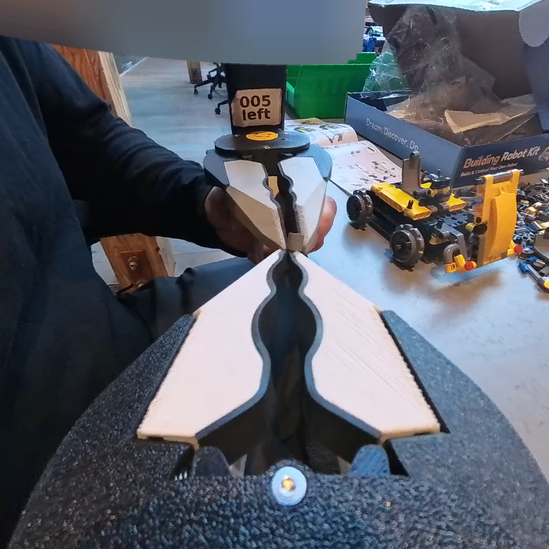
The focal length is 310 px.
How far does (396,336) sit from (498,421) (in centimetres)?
3.0

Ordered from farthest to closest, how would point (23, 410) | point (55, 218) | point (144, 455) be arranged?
point (55, 218) → point (23, 410) → point (144, 455)

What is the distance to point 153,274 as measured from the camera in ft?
3.990

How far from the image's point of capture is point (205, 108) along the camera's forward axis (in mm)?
3750

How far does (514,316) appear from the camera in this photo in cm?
24.9

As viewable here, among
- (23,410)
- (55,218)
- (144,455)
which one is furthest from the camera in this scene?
(55,218)

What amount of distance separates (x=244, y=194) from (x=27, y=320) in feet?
0.492

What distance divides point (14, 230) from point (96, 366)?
9.8 centimetres

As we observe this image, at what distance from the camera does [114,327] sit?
0.257 metres

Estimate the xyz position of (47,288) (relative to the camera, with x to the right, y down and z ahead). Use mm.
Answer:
(-149, 9, 216)

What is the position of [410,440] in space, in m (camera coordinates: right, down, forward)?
(0.028, 0.033, 0.060)

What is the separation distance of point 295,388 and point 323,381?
16.3 centimetres

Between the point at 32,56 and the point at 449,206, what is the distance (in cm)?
40.3

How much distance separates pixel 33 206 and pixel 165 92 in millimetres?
4921

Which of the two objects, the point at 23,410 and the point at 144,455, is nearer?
the point at 144,455

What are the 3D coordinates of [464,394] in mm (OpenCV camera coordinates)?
(44, 28, 69)

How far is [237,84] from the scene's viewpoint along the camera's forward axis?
0.781 feet

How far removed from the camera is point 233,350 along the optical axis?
0.083 meters

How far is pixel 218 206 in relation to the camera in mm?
278

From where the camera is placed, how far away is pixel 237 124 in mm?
265

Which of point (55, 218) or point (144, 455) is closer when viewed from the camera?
point (144, 455)

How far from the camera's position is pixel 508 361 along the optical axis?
214mm
